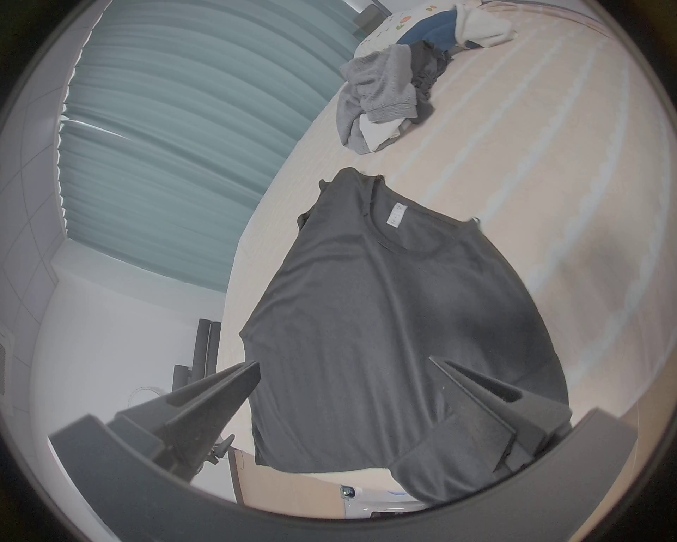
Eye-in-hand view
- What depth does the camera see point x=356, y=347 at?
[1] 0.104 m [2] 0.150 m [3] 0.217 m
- 3
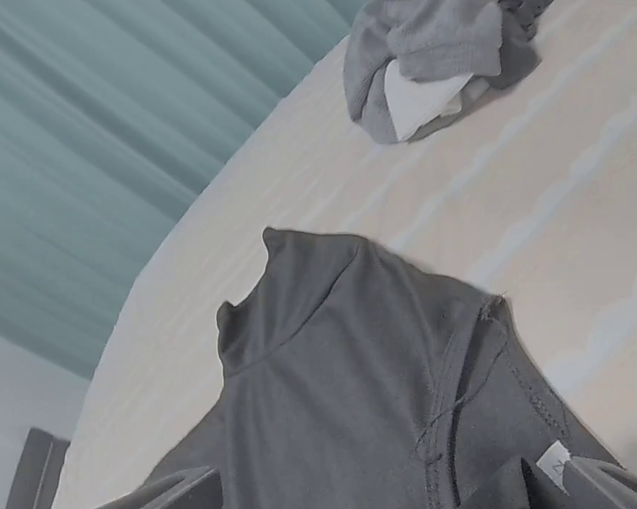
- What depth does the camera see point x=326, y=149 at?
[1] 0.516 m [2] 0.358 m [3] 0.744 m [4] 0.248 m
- 1
